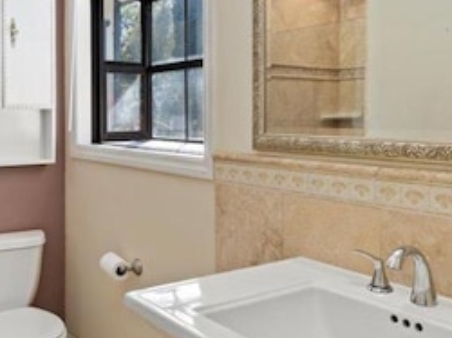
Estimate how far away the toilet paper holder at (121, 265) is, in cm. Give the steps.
Endpoints: (98, 261), (142, 273)
Physical size ≈ 17.8 cm
Apparent size = √((142 − 98)² + (273 − 261)²) = 46 px
Focal length ≈ 550 px
Depth = focal length × physical size ÷ apparent size = 550 × 17.8 ÷ 46 = 212.8 cm
